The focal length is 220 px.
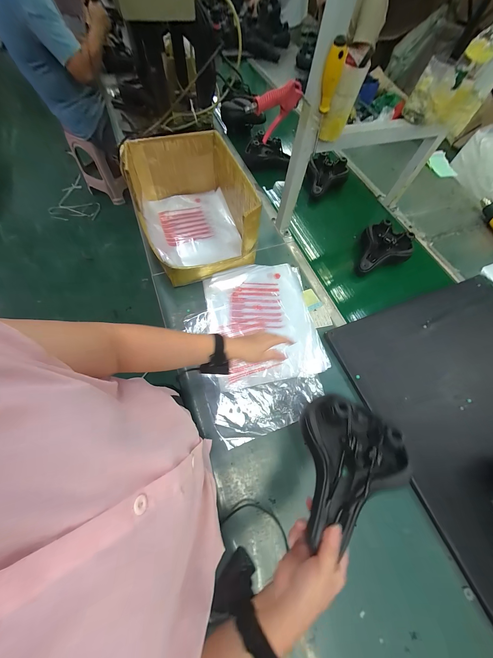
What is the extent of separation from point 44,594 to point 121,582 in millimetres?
40

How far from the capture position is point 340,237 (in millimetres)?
1043

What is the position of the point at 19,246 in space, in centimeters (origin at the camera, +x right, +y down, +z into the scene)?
(-146.9, -53.2, 139.8)

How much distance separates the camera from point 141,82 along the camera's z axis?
0.912 metres

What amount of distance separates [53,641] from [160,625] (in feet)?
0.221

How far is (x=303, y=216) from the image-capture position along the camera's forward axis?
94.3 centimetres

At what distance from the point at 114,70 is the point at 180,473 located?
1.791 metres

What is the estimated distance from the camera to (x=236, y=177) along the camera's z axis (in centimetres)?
65.1

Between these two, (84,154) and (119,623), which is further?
(84,154)

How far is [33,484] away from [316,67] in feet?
2.555

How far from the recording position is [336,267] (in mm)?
1222

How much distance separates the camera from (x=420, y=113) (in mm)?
591

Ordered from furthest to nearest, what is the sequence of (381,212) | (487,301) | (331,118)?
1. (381,212)
2. (487,301)
3. (331,118)

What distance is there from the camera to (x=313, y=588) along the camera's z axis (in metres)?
0.275

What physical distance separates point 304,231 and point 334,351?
20.16 inches

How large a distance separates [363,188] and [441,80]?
372 millimetres

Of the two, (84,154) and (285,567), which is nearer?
(285,567)

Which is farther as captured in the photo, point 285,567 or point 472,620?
point 472,620

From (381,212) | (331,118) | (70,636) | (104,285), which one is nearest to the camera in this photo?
(70,636)

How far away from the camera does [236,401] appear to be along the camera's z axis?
0.559 metres

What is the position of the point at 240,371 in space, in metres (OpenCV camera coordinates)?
(-0.016, 0.116, 0.598)

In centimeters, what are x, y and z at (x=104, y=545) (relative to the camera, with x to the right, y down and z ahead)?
(-9.3, 14.2, 14.2)

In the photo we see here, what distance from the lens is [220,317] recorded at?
67.3 centimetres
